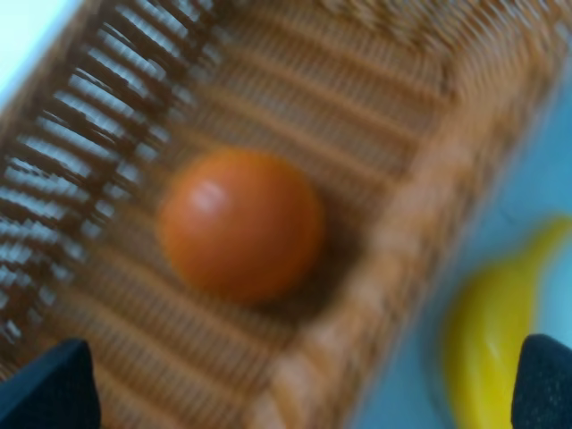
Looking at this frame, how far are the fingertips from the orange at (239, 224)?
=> 10.6 cm away.
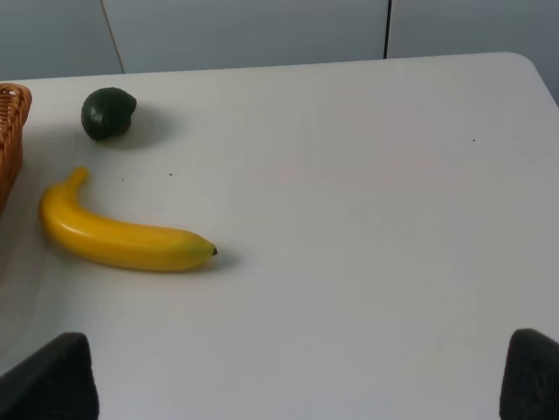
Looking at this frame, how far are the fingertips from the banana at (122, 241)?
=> 33.9 cm away.
